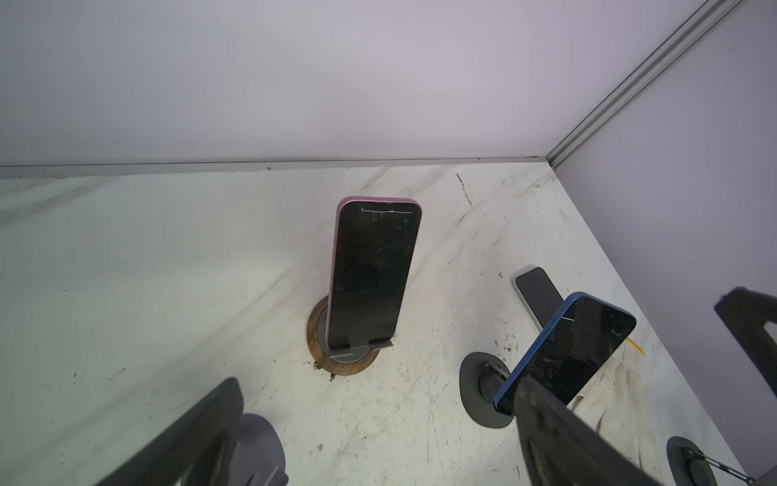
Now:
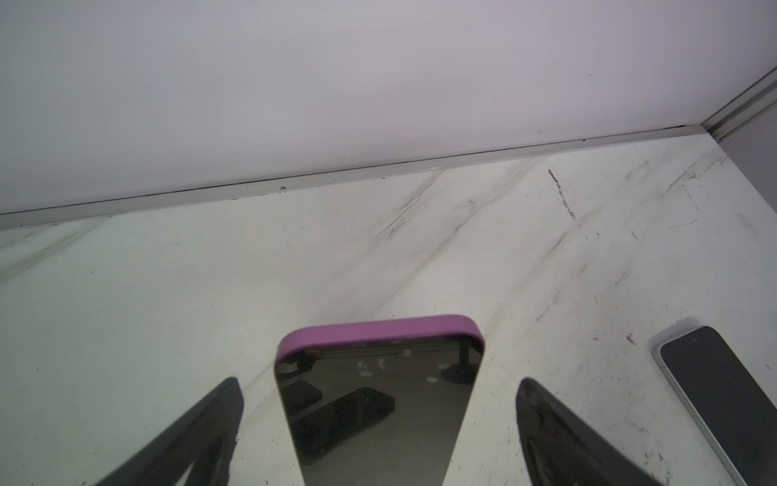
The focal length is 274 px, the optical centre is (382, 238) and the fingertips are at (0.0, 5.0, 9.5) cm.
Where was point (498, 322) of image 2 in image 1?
[425, 264]
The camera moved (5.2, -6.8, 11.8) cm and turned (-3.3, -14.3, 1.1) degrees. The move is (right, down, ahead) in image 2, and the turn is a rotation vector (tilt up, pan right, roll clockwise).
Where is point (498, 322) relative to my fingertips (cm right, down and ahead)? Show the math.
In image 1: (425, 264)
Lens distortion: small
Corrected for the turn = (425, 264) rotated by (3.3, 14.3, -1.1) degrees = (500, 248)
Disparity in y = 248 - 322 = -74 px
Pixels from centre = 248 - 238 = 10 px
Depth = (focal length * move down - pixels from centre * move ahead) / disparity = (274 * (-6.8) - 10 * 11.8) / (-74) = (-1863.2 - 118) / (-74) = -1981.2 / (-74) = 26.8 cm
Right of the camera: about 11.4 cm
Down from the camera: about 7.7 cm
Offset = (right, down, depth) - fingertips = (11.4, 7.7, 26.8) - (0.0, 5.0, 9.5) = (11.4, 2.7, 17.3) cm
Is that point where the fingertips would close? no
